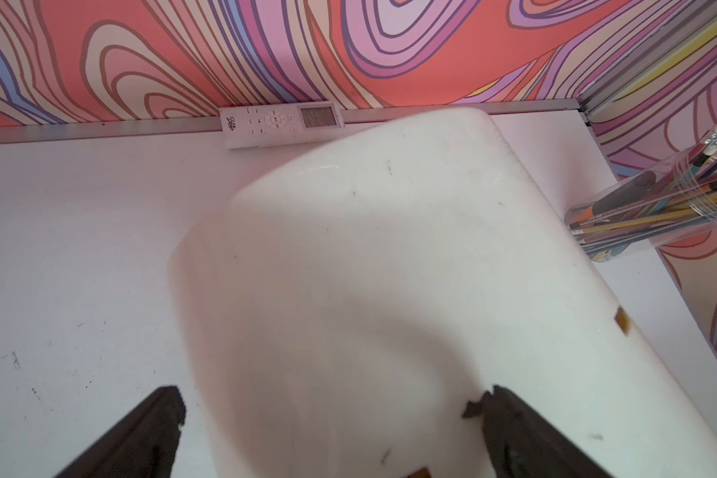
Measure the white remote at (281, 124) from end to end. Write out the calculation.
Physical size ≈ 15.0 cm
Opposite edges: (222, 128), (342, 120)
Size in the image = √((342 − 222)² + (128 − 120)²) = 120 px
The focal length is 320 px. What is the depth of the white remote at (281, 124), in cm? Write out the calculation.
Distance = focal length × physical size ÷ size in the image = 320 × 15.0 ÷ 120 = 40.0 cm
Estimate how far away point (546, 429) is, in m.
0.07
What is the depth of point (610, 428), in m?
0.10
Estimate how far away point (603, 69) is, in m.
0.56
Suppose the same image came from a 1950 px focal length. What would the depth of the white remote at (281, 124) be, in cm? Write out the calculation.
Distance = focal length × physical size ÷ size in the image = 1950 × 15.0 ÷ 120 = 243.8 cm
